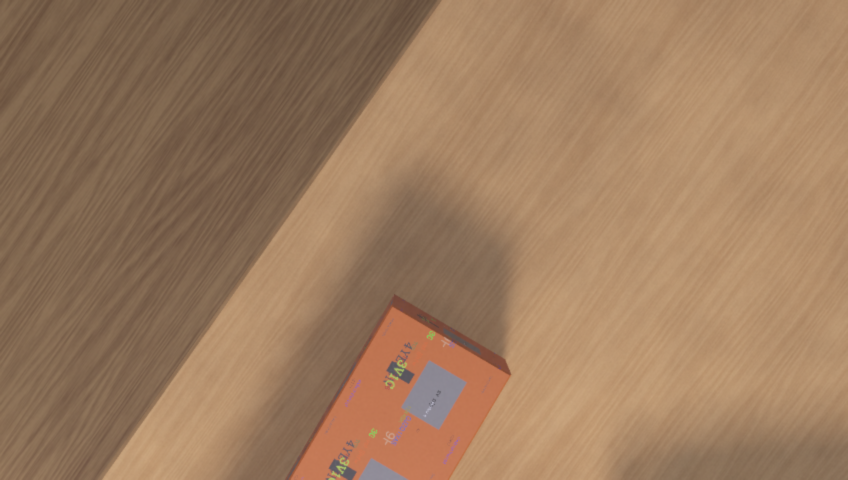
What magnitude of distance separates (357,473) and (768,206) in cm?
25.9

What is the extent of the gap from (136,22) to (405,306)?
96.5 centimetres

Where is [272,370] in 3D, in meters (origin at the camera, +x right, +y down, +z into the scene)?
(-0.080, 0.069, 0.899)

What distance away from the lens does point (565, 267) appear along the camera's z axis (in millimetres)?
896

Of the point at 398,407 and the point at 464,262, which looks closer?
the point at 398,407

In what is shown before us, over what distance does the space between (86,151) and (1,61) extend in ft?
0.417

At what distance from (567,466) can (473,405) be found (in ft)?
0.311

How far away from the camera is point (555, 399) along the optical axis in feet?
2.952

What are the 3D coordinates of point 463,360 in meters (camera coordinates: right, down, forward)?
(0.019, 0.059, 0.832)

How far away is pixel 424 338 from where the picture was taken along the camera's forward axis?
0.831 meters

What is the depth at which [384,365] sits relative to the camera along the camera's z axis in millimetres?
832

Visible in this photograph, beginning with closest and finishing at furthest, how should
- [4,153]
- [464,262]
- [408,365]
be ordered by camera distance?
1. [408,365]
2. [464,262]
3. [4,153]

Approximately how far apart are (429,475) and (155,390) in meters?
0.973

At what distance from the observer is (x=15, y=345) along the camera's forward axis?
1.763 m

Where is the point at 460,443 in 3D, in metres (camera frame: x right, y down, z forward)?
(0.018, 0.100, 0.834)

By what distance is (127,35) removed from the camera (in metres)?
1.747

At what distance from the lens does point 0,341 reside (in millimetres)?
1763

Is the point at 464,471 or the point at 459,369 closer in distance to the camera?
the point at 459,369

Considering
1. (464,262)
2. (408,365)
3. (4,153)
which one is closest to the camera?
(408,365)

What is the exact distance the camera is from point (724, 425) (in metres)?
0.900

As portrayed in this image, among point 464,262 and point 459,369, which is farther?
point 464,262

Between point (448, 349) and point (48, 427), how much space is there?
1.028 meters

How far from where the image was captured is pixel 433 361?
2.729 feet
